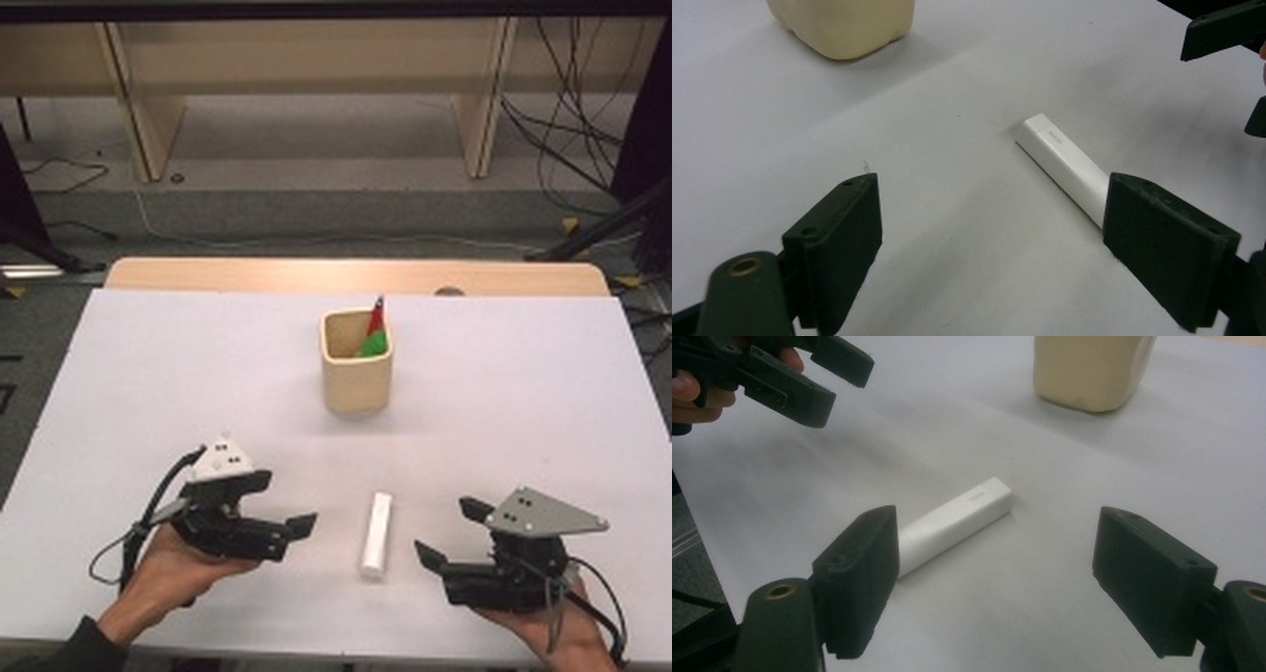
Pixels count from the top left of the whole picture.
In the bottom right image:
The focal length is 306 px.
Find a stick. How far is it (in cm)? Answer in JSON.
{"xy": [953, 524], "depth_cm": 17.7}
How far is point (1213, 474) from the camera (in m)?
0.21
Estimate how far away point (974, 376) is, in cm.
33.8
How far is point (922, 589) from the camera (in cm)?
17.4
